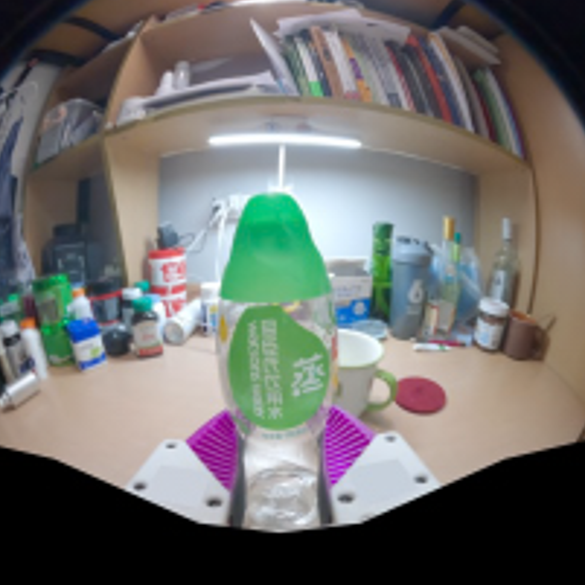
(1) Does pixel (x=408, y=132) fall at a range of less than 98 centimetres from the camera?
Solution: Yes
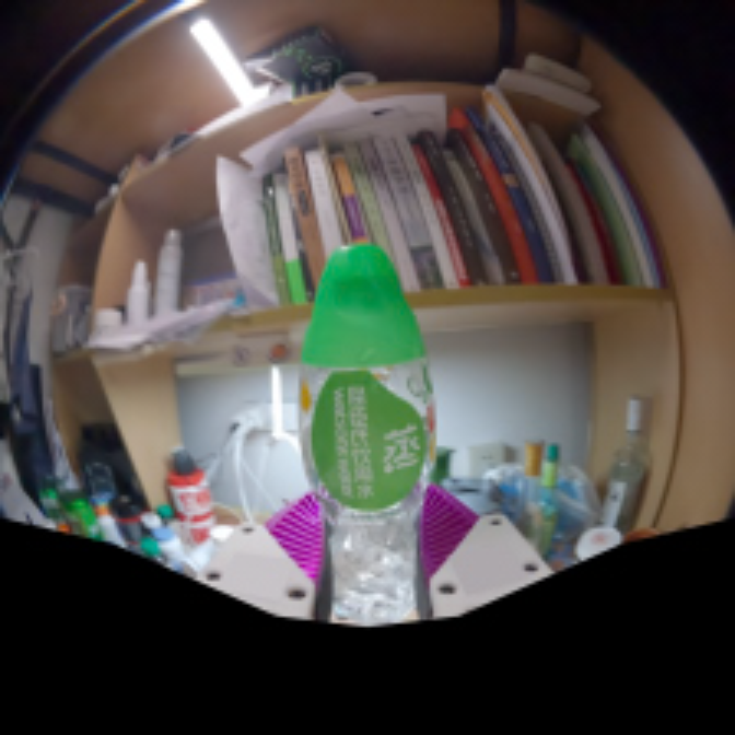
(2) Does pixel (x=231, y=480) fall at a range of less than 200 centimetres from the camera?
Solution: Yes
